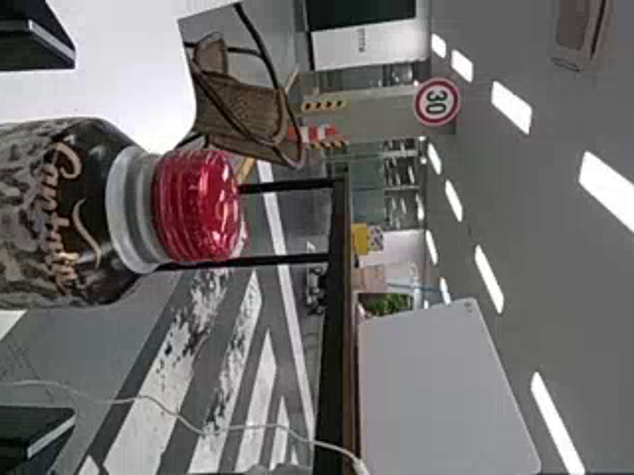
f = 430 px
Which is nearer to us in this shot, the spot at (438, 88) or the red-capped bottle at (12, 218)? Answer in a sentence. The red-capped bottle at (12, 218) is the nearer one.
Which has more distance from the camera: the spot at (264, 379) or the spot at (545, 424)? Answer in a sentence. It would be the spot at (545, 424).
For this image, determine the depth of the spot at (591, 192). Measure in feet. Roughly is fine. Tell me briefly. 11 feet from the camera.
